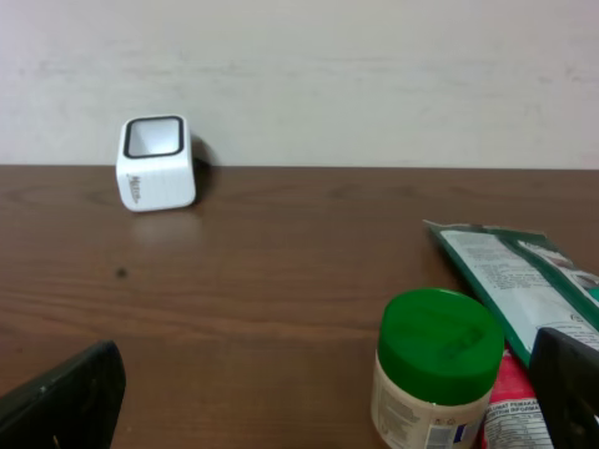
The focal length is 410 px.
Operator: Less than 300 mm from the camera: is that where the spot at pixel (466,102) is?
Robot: no
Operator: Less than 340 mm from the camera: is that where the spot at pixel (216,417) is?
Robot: yes
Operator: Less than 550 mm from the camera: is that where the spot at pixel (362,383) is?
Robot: yes
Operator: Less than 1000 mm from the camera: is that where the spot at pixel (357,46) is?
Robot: yes
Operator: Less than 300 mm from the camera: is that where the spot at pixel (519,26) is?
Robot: no
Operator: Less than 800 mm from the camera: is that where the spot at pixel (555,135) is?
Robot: yes
